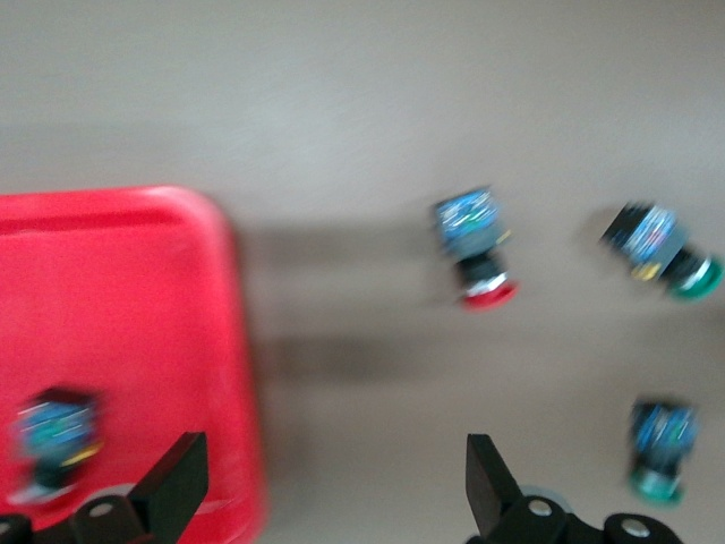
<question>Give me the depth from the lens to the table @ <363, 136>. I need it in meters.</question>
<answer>about 0.295 meters</answer>
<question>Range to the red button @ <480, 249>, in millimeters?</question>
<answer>about 292 millimeters</answer>
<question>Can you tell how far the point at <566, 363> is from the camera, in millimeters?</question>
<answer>about 350 millimeters</answer>
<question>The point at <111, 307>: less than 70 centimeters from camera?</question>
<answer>yes</answer>
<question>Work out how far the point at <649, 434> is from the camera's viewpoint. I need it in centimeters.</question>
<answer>about 35.8 centimeters</answer>
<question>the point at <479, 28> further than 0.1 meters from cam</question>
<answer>yes</answer>
